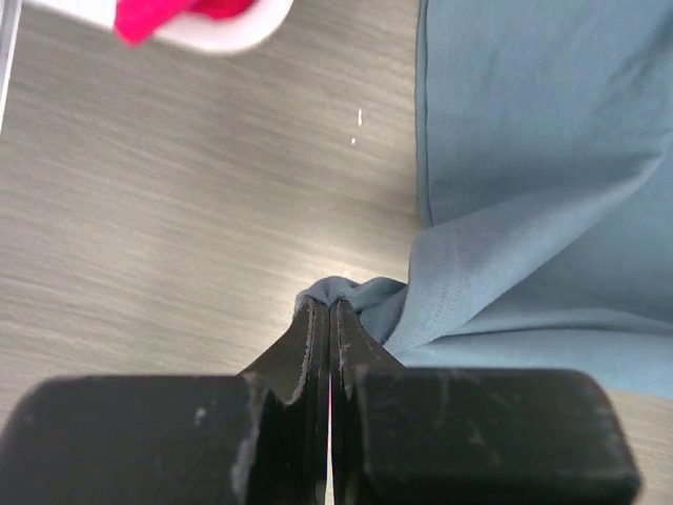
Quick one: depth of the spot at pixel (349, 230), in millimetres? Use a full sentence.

The camera sees the spot at pixel (349, 230) at a depth of 320 mm.

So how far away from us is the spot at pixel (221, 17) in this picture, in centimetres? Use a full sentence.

Along the camera's viewing axis, the spot at pixel (221, 17) is 19 cm out.

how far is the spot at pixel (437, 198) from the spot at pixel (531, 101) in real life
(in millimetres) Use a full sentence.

Taking depth into account, the spot at pixel (531, 101) and the spot at pixel (437, 198) are 100 mm apart.

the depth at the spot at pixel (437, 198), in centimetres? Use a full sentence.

In camera coordinates, the spot at pixel (437, 198) has a depth of 32 cm.

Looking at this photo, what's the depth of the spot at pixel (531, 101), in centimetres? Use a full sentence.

The distance between the lens and the spot at pixel (531, 101) is 31 cm.

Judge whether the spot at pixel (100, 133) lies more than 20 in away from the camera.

No

